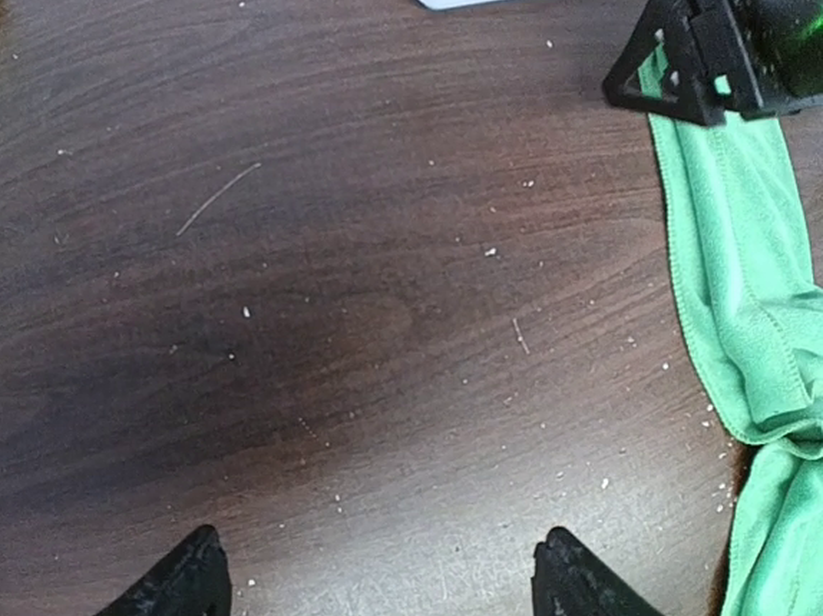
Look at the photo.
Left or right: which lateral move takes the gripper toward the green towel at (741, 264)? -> right
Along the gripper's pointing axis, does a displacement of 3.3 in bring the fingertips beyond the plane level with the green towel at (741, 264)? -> no
